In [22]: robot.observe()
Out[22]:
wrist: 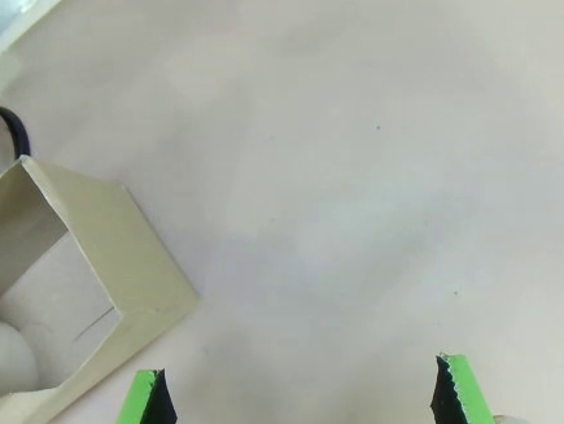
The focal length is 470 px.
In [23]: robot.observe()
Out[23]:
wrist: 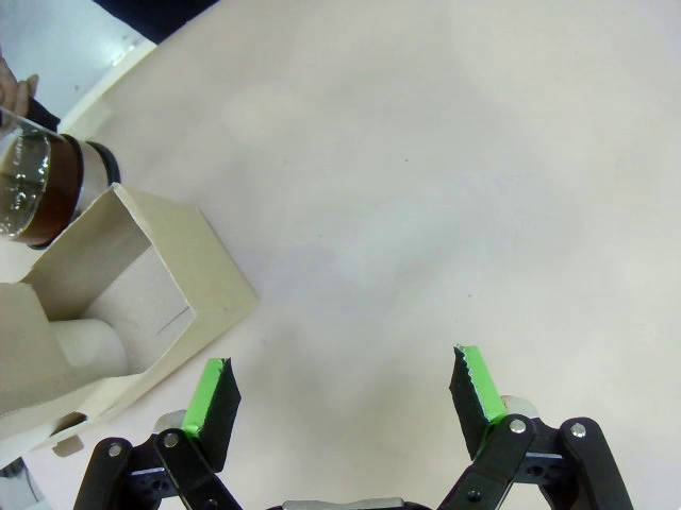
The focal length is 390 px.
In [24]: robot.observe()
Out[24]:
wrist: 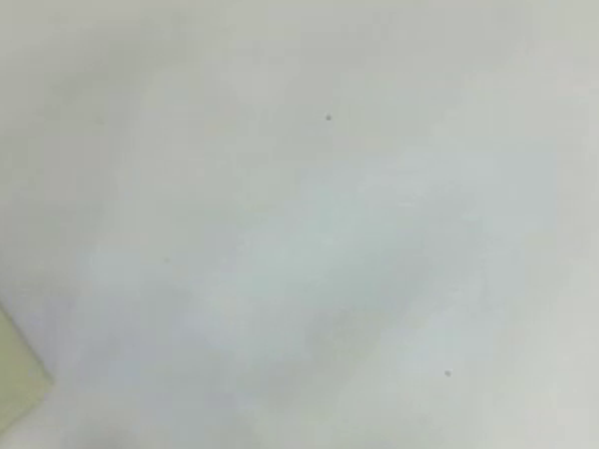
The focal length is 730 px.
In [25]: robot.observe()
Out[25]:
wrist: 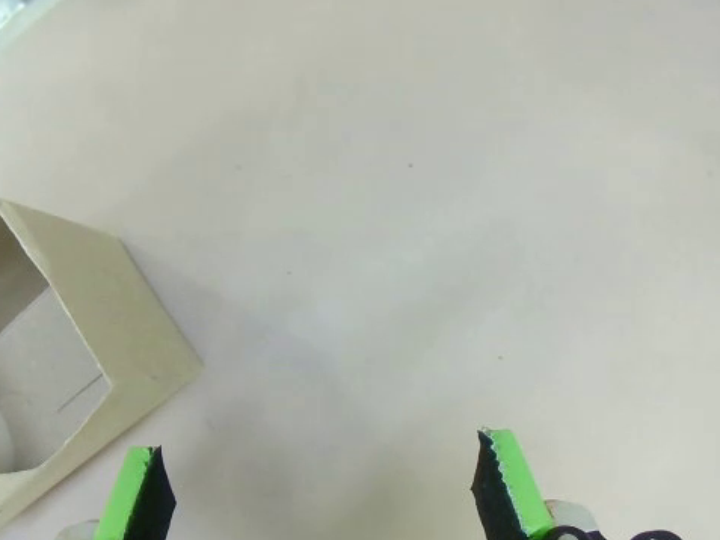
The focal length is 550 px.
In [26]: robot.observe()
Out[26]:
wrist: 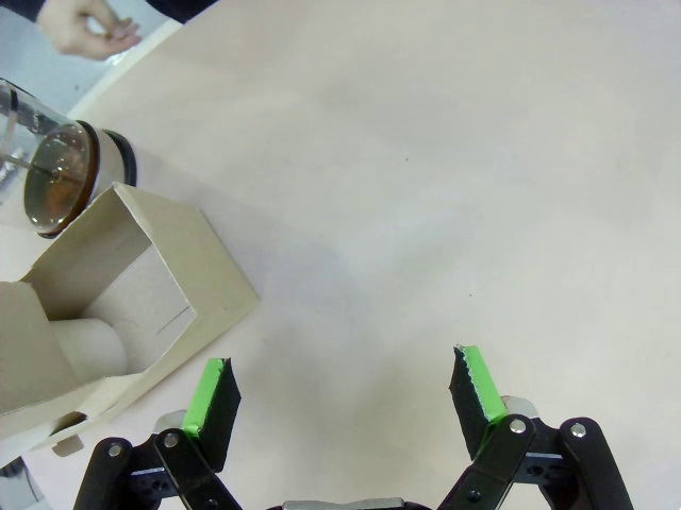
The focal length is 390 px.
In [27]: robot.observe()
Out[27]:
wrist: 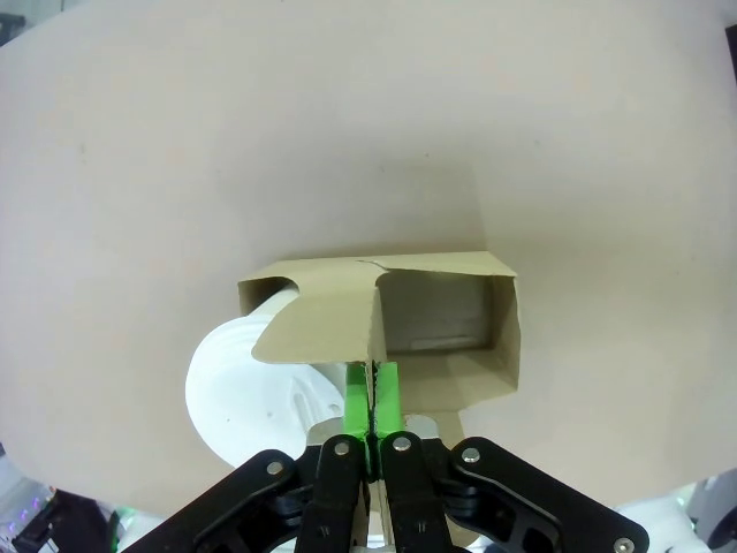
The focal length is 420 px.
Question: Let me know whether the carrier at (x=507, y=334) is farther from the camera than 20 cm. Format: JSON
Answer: {"value": true}

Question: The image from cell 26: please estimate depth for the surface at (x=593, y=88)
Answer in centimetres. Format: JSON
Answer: {"value_cm": 22.6}

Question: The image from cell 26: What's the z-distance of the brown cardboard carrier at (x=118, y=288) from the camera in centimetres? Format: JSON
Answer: {"value_cm": 26.6}

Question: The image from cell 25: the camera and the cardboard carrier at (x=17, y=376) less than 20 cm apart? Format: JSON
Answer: {"value": false}

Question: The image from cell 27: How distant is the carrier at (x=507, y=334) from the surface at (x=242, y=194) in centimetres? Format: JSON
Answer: {"value_cm": 24.5}

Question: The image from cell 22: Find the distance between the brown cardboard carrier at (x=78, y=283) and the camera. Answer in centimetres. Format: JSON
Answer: {"value_cm": 26.3}

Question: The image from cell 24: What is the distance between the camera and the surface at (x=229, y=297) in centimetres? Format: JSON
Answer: {"value_cm": 24.1}

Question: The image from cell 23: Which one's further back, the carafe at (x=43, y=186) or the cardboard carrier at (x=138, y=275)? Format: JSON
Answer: {"value": "cardboard carrier"}

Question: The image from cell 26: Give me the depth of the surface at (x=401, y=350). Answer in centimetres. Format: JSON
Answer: {"value_cm": 23.4}

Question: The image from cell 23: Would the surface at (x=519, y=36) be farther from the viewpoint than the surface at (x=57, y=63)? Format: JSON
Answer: {"value": false}

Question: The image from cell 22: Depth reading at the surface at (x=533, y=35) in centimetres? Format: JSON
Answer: {"value_cm": 23.8}

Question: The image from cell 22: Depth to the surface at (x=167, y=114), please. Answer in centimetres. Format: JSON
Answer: {"value_cm": 26.9}

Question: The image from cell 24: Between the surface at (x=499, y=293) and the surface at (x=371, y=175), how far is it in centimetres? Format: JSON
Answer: {"value_cm": 5.9}

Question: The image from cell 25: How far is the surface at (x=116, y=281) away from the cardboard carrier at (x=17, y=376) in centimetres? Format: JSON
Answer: {"value_cm": 10.0}

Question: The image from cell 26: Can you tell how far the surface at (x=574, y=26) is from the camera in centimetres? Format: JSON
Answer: {"value_cm": 23.1}

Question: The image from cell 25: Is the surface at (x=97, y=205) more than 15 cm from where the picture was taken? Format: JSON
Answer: {"value": true}

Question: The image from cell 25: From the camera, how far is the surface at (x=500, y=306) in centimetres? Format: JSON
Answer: {"value_cm": 23.8}

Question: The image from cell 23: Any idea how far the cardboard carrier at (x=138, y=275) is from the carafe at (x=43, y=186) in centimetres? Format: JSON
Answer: {"value_cm": 10.0}

